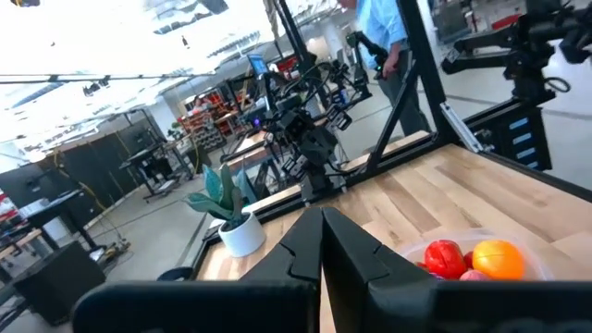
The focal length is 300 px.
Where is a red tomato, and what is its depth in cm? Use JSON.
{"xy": [442, 255], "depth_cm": 38.5}
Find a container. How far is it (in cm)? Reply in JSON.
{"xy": [469, 237], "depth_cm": 46.0}
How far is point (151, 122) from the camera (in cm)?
501.5
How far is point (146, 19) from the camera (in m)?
4.392
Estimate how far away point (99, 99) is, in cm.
464.3
